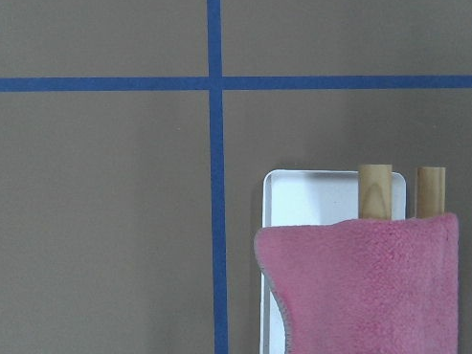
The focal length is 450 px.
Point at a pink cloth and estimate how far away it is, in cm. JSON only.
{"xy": [366, 289], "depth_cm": 19.6}
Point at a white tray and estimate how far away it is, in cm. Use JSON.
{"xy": [297, 196], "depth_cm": 33.6}
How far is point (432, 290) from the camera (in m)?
0.215
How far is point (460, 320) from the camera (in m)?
0.344
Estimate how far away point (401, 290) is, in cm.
19.6
